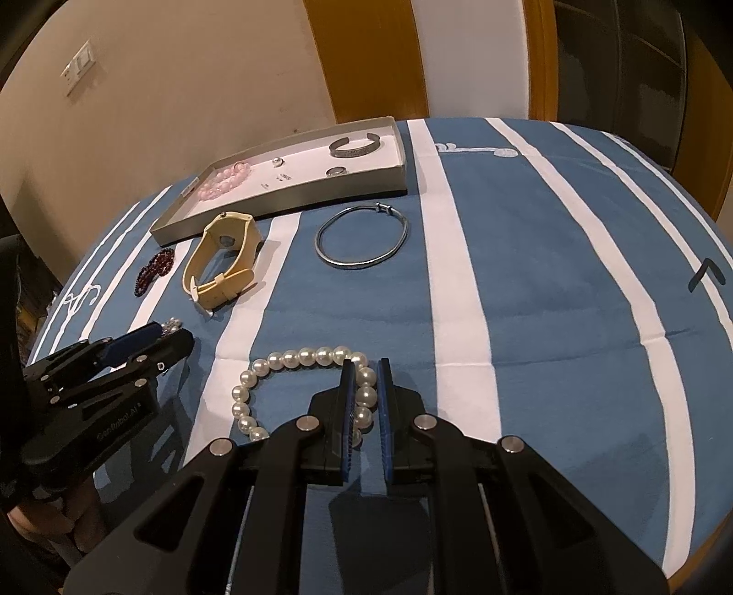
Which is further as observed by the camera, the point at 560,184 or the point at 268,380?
the point at 560,184

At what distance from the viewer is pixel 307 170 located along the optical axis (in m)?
0.315

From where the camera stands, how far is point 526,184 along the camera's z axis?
0.730ft

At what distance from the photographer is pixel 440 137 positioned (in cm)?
32.4

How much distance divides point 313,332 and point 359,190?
0.449ft

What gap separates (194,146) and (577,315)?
68.7 centimetres

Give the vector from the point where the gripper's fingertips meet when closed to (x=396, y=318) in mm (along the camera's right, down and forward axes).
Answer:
(16, -25, 26)

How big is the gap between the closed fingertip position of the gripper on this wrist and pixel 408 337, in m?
0.031

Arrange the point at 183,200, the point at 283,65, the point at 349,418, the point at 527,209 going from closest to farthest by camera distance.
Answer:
the point at 349,418
the point at 527,209
the point at 183,200
the point at 283,65

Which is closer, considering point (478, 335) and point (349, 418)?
point (349, 418)

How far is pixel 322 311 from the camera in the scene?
0.552 feet

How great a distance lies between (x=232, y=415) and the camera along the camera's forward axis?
0.433 feet

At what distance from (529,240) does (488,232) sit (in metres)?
0.032

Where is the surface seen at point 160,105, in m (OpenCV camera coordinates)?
(-0.439, -0.409, 0.373)

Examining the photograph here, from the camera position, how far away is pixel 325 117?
440 mm

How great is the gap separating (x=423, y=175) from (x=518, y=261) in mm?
140

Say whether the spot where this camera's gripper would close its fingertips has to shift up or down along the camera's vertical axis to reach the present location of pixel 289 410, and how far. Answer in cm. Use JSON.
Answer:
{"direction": "down", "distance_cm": 2.0}

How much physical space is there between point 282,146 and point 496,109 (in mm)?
382

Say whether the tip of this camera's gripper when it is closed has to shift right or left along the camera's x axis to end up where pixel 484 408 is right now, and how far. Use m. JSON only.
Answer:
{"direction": "right", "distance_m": 0.053}

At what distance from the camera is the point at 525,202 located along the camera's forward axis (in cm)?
20.5

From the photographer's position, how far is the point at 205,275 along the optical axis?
21.9 cm

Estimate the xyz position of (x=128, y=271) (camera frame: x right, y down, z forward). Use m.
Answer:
(-0.312, -0.034, 0.272)

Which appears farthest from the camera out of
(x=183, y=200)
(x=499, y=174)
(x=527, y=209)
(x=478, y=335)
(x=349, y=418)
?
(x=183, y=200)

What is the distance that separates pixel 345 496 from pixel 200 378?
0.373ft

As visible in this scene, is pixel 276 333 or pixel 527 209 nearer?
pixel 276 333

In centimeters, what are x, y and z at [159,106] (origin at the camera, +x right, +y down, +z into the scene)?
(-44.0, -40.7, 37.3)

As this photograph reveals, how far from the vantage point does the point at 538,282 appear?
5.94 inches
